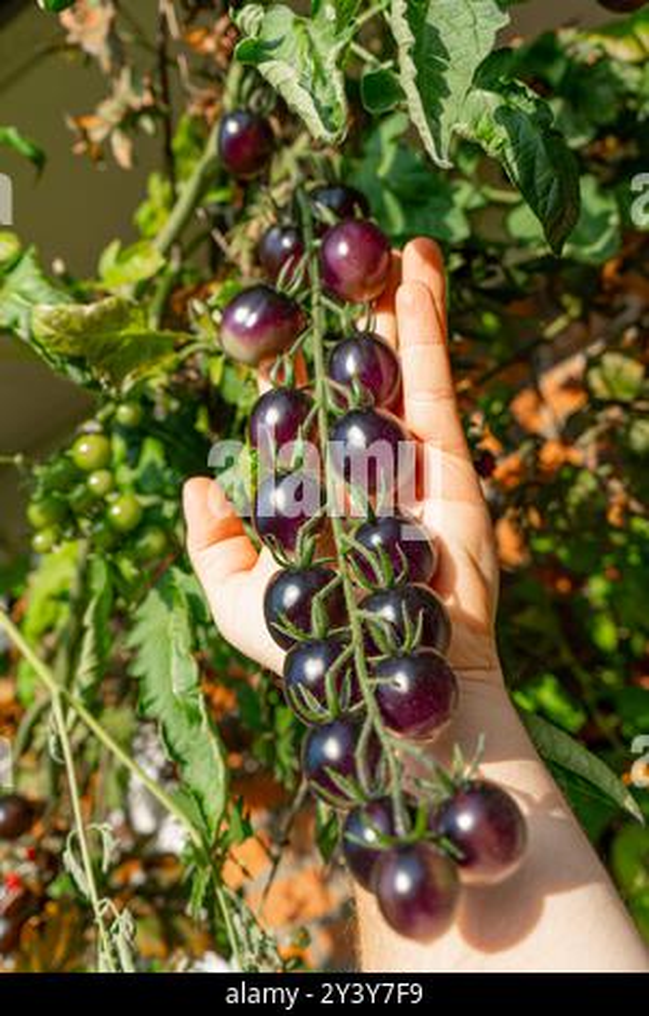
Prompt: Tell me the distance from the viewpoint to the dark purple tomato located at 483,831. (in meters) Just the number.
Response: 0.495

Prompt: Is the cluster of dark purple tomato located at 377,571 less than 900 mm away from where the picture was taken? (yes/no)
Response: Yes

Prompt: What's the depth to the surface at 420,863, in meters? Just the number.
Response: 0.485

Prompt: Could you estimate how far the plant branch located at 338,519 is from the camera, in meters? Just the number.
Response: 0.576

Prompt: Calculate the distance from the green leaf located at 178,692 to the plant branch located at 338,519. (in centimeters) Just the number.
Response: 15.5

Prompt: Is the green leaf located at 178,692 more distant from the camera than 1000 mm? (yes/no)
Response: No

